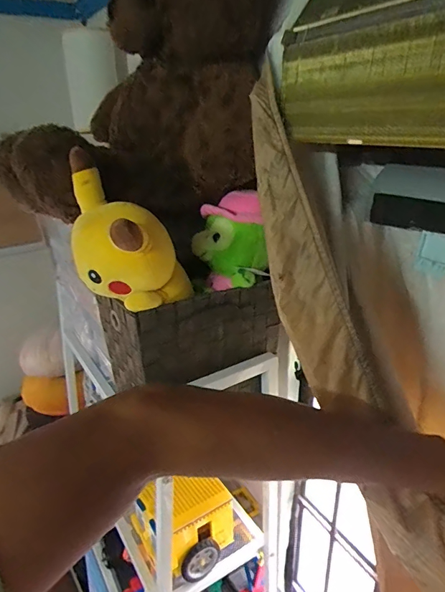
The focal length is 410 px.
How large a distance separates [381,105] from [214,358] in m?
0.413

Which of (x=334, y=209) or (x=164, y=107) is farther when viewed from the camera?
(x=164, y=107)

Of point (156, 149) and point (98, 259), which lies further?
point (156, 149)

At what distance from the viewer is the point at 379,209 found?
45.8cm

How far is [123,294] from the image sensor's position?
0.527 metres

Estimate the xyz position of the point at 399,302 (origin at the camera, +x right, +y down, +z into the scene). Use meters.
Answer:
(0.239, 0.009, 0.552)

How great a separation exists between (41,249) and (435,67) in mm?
1578

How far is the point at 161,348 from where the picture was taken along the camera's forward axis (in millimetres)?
560

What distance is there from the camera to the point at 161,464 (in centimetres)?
26.6

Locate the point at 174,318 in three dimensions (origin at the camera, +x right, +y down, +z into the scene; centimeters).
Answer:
(-6.4, 3.0, 54.3)

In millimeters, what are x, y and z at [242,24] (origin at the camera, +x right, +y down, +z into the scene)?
(29, -380, 571)

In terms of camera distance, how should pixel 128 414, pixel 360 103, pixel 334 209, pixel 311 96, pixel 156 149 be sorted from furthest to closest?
pixel 156 149, pixel 334 209, pixel 311 96, pixel 360 103, pixel 128 414

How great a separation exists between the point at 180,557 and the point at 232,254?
0.566 m

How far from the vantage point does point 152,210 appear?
0.607 metres

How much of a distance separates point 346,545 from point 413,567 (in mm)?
584

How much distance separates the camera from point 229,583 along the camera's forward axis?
3.417 feet

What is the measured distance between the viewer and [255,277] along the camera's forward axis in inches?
24.22

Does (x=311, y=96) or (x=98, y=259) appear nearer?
(x=311, y=96)

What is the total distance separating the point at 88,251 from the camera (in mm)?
513

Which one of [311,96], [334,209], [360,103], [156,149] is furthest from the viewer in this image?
[156,149]

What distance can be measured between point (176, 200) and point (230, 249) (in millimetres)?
108

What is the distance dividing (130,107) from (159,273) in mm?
316

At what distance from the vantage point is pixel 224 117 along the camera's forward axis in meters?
0.561
